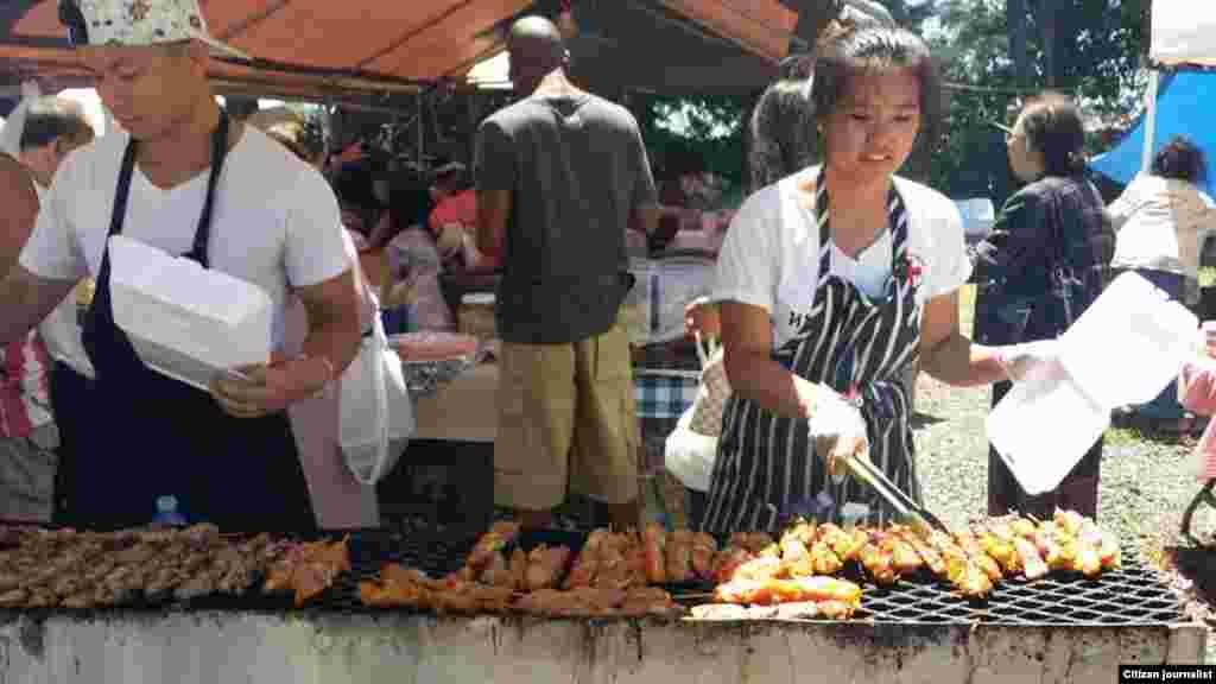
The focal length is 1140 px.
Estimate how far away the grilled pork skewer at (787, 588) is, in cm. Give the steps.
Endpoints: (714, 590), (861, 590)
True size ≈ 28.4 cm
Size in the image = 861 − 714 = 147 px
Distance from the camera = focal length × true size / size in the image = 1140 × 28.4 / 147 = 220.2 cm
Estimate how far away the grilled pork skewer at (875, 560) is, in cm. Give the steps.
Endpoints: (857, 559), (893, 559)
True size ≈ 7.3 cm
Size in the image = 893 − 857 = 36 px
Distance from the camera = focal length × true size / size in the image = 1140 × 7.3 / 36 = 231.2 cm
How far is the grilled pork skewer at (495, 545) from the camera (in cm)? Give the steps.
Endpoints: (501, 520), (481, 577)
True size ≈ 13.6 cm
Size in the image = √((501 − 481)² + (577 − 520)²) = 60 px
Distance from the camera = focal length × true size / size in the image = 1140 × 13.6 / 60 = 258.4 cm
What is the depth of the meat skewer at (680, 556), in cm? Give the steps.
Endpoints: (678, 530), (679, 582)
True size ≈ 10.9 cm
Size in the image = √((679 − 678)² + (582 − 530)²) = 52 px
Distance from the camera = focal length × true size / size in the image = 1140 × 10.9 / 52 = 239.0 cm
